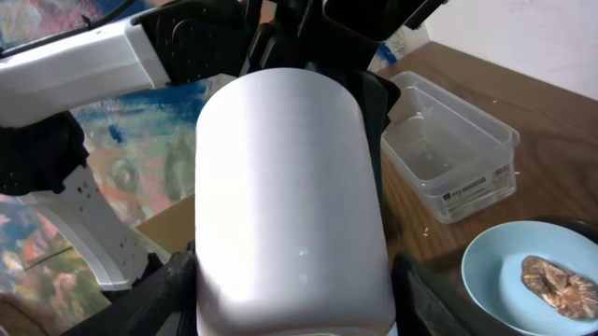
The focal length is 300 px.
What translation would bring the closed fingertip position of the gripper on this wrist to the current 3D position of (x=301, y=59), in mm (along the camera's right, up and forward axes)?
(3, 93, 69)

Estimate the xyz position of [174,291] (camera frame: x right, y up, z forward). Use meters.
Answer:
(-0.032, -0.032, 0.078)

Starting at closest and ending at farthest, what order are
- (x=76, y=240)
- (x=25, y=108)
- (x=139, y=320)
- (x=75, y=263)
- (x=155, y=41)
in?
(x=139, y=320), (x=155, y=41), (x=25, y=108), (x=76, y=240), (x=75, y=263)

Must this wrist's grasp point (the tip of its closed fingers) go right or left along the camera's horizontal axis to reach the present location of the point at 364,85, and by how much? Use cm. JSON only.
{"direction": "right", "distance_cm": 3.8}

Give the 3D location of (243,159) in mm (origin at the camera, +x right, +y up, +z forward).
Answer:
(-15, 2, 87)

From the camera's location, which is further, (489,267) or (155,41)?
(489,267)

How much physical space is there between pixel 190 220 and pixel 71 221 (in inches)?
22.46

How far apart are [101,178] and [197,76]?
954 mm

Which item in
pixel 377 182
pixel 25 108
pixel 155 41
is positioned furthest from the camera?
pixel 25 108

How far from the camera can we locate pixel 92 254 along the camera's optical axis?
0.41 m

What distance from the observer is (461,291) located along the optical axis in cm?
35.3

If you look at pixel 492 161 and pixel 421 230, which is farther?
pixel 421 230

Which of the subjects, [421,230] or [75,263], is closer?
[421,230]

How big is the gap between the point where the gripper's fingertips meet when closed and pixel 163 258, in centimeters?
88.8

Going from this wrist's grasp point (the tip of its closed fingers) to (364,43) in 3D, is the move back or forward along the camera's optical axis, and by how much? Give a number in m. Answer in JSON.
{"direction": "forward", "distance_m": 0.080}

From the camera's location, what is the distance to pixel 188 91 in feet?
2.97

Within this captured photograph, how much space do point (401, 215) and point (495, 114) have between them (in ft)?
0.84

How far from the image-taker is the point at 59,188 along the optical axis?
347 millimetres

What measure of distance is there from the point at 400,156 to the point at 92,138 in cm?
90.6

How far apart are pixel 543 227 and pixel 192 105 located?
0.88 m

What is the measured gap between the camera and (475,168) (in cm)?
36.2

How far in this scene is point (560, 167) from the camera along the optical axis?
15.78 inches

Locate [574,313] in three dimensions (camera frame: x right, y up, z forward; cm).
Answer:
(25.3, -13.4, 27.4)

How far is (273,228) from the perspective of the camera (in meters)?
0.08

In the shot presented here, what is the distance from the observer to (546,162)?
417 millimetres

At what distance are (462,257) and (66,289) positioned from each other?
1515 millimetres

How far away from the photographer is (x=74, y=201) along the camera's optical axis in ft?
1.21
